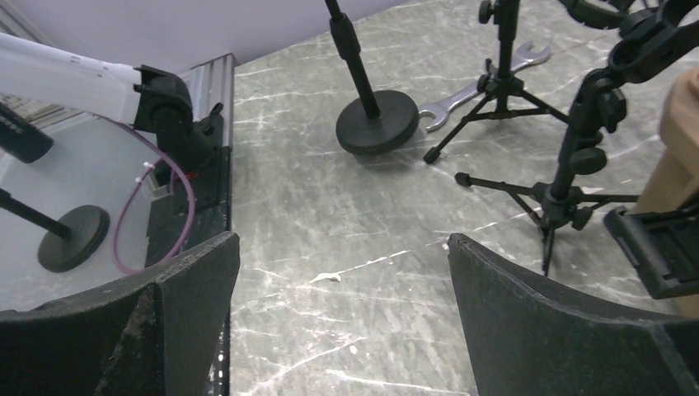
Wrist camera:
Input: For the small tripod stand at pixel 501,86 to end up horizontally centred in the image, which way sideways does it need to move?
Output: Left.
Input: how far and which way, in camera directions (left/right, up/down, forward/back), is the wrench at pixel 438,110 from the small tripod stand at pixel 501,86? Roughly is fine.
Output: 2 inches to the left / 0 inches down / 3 inches forward.
